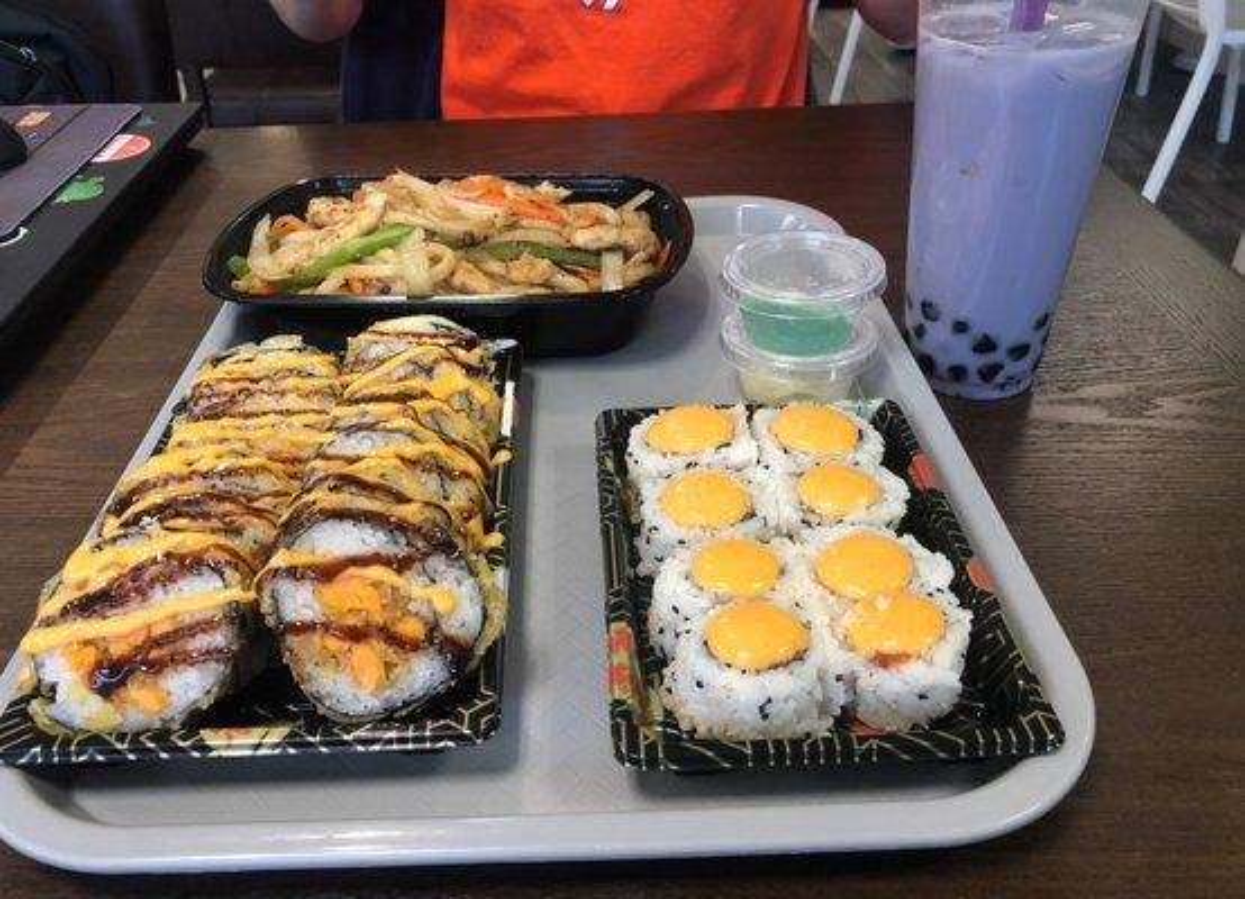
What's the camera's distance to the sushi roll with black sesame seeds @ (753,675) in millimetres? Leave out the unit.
456

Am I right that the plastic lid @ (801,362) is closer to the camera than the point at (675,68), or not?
Yes

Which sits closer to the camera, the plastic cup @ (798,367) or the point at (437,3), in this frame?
plastic cup @ (798,367)

